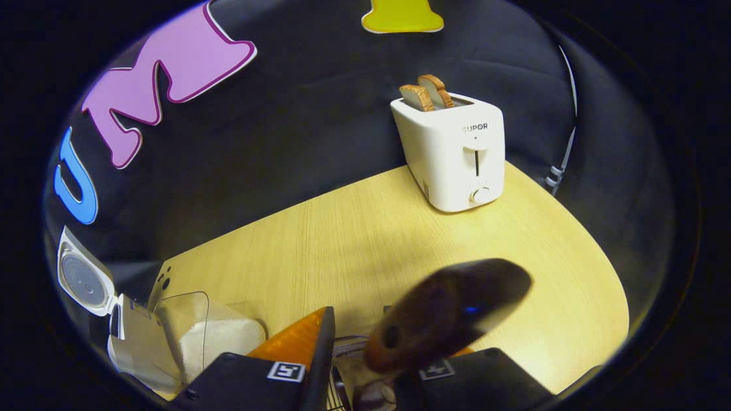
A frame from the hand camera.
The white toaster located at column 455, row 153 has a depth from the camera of 8.9 inches.
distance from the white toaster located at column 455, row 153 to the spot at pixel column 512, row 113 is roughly 11.9 inches
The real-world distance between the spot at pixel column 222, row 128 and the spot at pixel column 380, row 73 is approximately 11.1 inches.
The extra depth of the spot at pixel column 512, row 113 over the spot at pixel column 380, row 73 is 2.2 inches.
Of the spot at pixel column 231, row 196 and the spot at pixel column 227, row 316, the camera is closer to the spot at pixel column 227, row 316.
